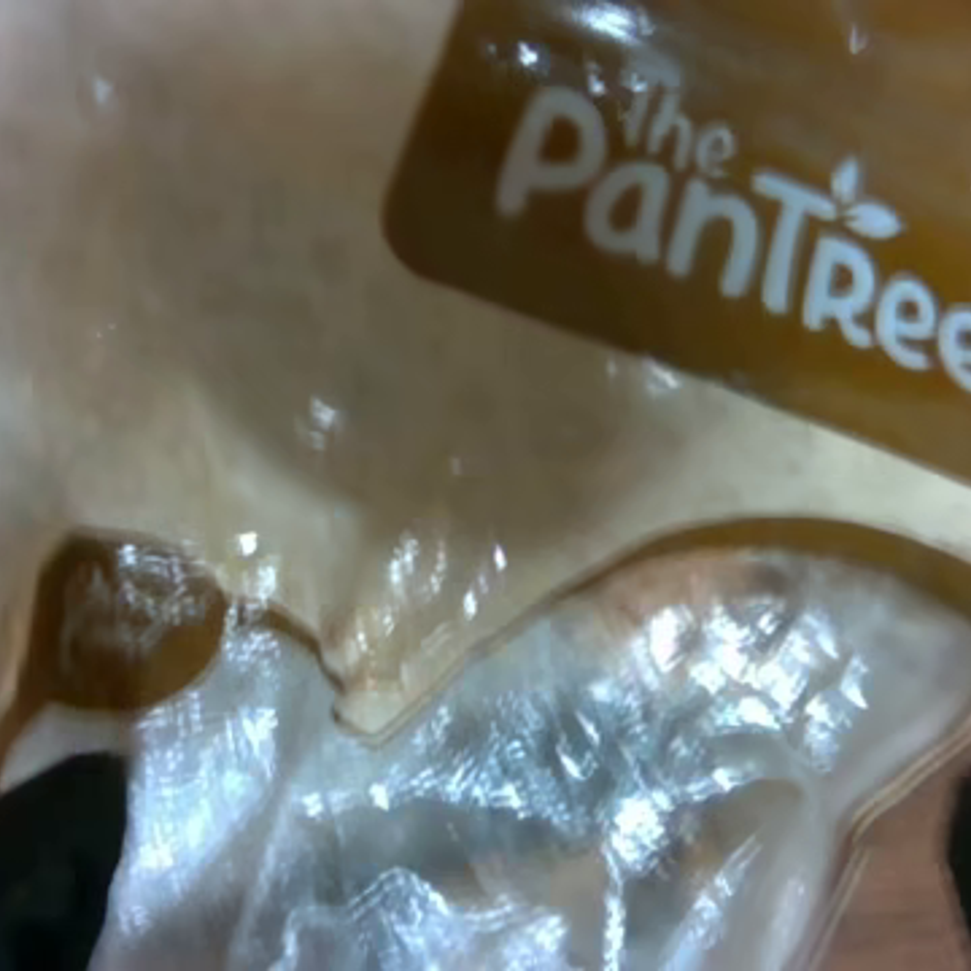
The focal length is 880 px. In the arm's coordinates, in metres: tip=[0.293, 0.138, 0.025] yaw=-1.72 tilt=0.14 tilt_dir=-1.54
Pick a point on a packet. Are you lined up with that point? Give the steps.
Packet: pixel (505, 308)
Spot straight below the gripper: (534, 765)
Error right in the image ≈ -0.003 m
Error up in the image ≈ 0.052 m
Image right, in the arm's axes = (cos(yaw), sin(yaw)) = (cos(-1.72), sin(-1.72)) = (-0.149, -0.989)
Image up, in the arm's axes = (-sin(yaw), cos(yaw)) = (0.989, -0.149)
Move = error right × image right + error up × image up = -0.003 × (-0.149, -0.989) + 0.052 × (0.989, -0.149) = (0.052, -0.005) m
Goal = tip + move = (0.293, 0.138) + (0.052, -0.005) = (0.345, 0.133) m
Length of the move = √(0.052² + (-0.005)²) = 0.052 m
Lined up (within 0.02 m)? 0.052 ≥ 0.02, so no
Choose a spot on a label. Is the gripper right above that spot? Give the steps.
Label: pixel (780, 190)
Spot straight below the gripper: (534, 765)
Error right in the image ≈ 0.024 m
Error up in the image ≈ 0.061 m
Image right, in the arm's axes = (cos(yaw), sin(yaw)) = (cos(-1.72), sin(-1.72)) = (-0.149, -0.989)
Image up, in the arm's axes = (-sin(yaw), cos(yaw)) = (0.989, -0.149)
Move = error right × image right + error up × image up = 0.024 × (-0.149, -0.989) + 0.061 × (0.989, -0.149) = (0.057, -0.033) m
Goal = tip + move = (0.293, 0.138) + (0.057, -0.033) = (0.350, 0.105) m
Length of the move = √(0.057² + (-0.033)²) = 0.066 m
Lined up (within 0.02 m)? 0.066 ≥ 0.02, so no
